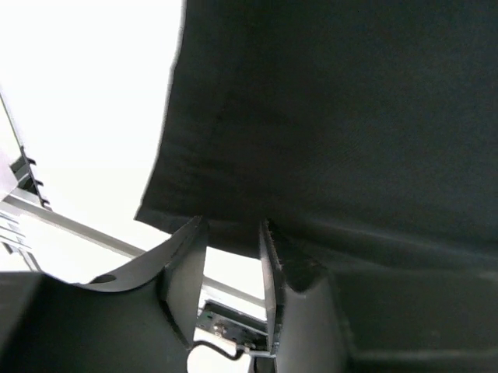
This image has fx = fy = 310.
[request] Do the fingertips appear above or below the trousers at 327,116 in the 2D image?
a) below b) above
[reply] a
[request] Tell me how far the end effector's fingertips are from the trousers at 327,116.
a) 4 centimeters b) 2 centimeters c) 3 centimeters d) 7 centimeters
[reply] d
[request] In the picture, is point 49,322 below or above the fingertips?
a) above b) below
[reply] b
